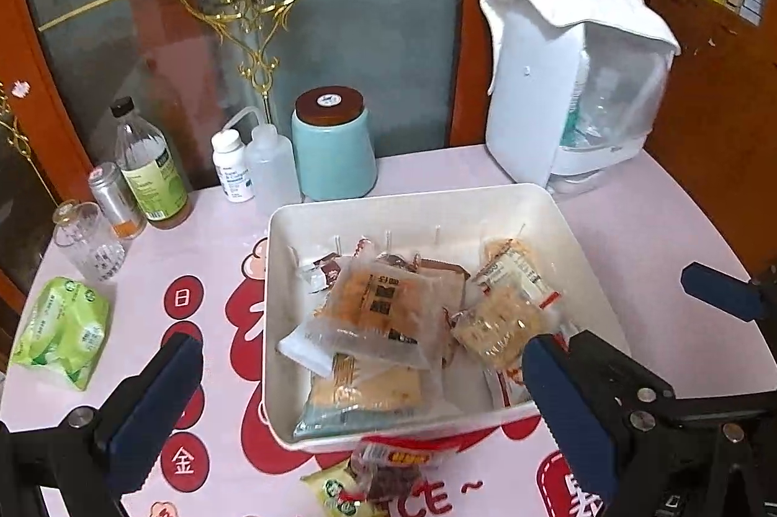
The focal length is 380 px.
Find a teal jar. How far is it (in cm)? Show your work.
Position in the image: (331, 139)
Edges: (294, 149), (369, 137)
Apparent size = √((369 − 294)² + (149 − 137)²) = 76 px
Physical size ≈ 9.5 cm
Distance from the camera = focal length × physical size ÷ apparent size = 380 × 9.5 ÷ 76 = 47.5 cm
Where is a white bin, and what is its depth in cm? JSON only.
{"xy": [445, 226], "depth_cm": 43.6}
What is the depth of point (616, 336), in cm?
27.5
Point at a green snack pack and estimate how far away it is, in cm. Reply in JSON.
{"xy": [62, 338], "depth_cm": 33.5}
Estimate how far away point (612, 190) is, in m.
0.522
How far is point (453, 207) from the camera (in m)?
0.417
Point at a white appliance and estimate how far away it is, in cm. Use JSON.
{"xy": [562, 67], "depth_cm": 34.9}
